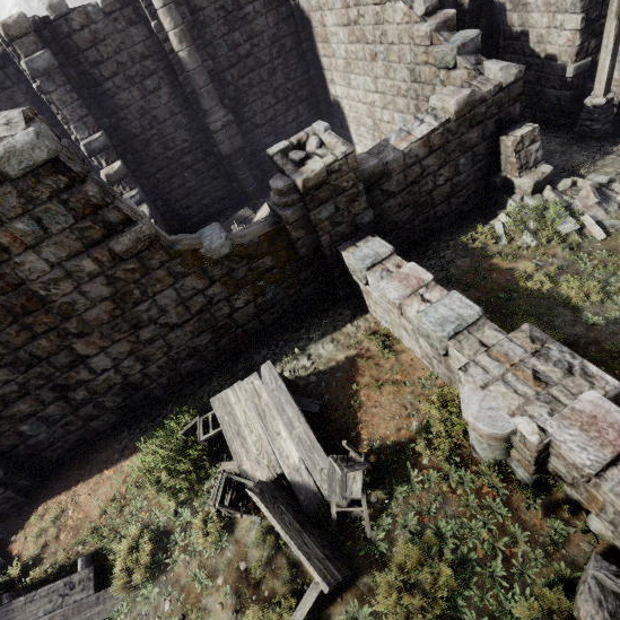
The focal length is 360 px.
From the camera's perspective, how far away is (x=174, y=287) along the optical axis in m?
7.32

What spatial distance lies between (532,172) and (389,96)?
5190mm

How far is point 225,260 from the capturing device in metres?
7.43

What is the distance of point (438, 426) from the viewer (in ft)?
19.5

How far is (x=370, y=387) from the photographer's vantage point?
23.2 feet

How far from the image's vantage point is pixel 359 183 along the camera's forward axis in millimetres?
7413

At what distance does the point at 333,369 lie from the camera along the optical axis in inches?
304

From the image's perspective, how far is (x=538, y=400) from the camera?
176 inches

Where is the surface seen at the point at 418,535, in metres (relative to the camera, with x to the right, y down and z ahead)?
(1.50, 3.12, 5.13)

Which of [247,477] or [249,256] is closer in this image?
[247,477]

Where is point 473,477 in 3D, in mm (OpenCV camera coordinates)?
(2377, 2415, 5333)

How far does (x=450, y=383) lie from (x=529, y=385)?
1.84 metres

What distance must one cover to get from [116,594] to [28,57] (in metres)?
13.7

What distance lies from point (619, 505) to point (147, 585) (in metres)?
6.60

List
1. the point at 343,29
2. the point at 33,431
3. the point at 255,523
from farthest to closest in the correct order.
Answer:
1. the point at 343,29
2. the point at 33,431
3. the point at 255,523

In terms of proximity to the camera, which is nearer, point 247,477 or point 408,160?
point 247,477

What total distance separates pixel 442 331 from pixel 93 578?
6849 mm

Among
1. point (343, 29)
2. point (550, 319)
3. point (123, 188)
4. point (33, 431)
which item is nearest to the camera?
point (550, 319)

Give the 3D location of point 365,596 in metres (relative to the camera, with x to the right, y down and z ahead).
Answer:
(0.70, 3.60, 4.69)

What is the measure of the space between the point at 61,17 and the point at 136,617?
1549cm

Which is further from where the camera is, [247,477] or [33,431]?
[33,431]

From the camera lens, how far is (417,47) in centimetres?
923

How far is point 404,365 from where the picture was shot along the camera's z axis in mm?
7169
